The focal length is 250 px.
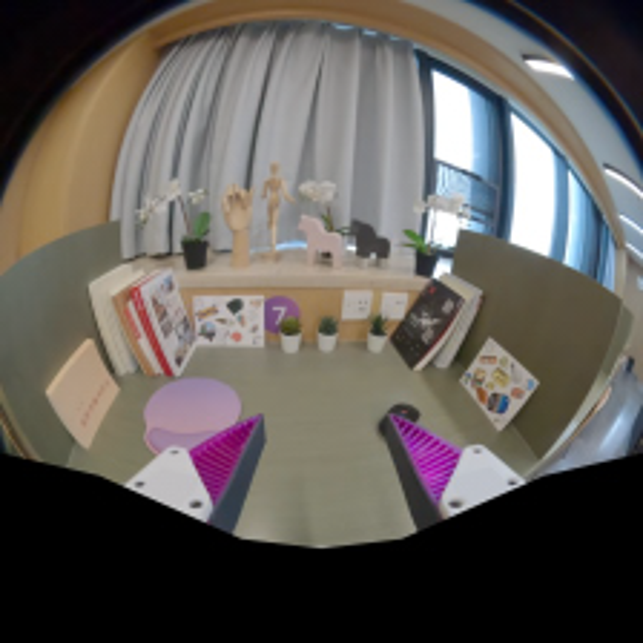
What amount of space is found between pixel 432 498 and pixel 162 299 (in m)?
0.645

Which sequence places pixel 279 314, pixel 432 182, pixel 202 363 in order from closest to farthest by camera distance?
pixel 202 363 → pixel 279 314 → pixel 432 182

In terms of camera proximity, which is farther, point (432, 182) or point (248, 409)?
point (432, 182)

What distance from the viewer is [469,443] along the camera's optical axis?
0.418m

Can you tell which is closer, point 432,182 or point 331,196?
point 331,196

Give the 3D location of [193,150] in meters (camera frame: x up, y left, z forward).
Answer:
(0.693, 0.523, 0.741)

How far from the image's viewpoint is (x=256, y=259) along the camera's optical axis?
800 millimetres

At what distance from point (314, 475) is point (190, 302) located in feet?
1.848

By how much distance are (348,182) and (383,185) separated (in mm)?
155

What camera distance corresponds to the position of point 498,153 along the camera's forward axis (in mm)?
1037

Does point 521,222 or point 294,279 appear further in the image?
point 521,222

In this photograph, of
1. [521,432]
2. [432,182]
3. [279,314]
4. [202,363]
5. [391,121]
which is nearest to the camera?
[521,432]

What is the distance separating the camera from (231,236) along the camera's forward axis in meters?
0.882

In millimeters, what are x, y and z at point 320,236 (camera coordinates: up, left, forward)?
(250, 6, 721)

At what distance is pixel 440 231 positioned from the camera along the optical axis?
1.254 m

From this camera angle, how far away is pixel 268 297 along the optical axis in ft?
2.266

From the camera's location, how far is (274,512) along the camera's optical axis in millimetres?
295

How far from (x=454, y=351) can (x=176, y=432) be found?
72.7 cm

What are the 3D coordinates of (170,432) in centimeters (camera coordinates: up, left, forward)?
(-22.0, 29.8, 39.2)

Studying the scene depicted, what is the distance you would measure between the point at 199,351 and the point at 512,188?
188.0 centimetres

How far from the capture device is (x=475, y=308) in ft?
1.930

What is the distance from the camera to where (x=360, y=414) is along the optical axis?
506mm

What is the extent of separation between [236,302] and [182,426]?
0.375 m
